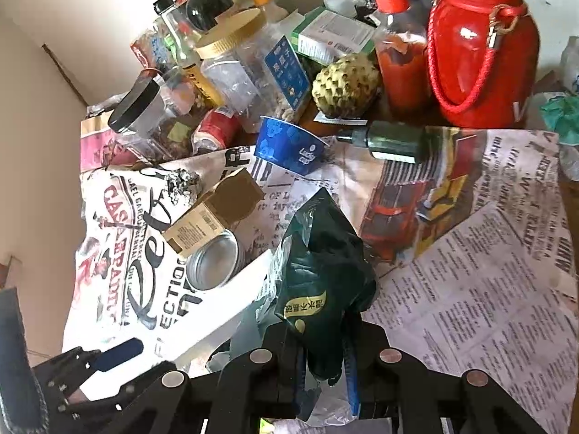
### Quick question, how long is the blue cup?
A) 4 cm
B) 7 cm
B

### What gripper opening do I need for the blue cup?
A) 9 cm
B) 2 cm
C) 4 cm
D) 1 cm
C

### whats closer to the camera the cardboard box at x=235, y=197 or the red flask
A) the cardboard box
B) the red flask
B

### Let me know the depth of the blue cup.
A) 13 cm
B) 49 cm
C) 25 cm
C

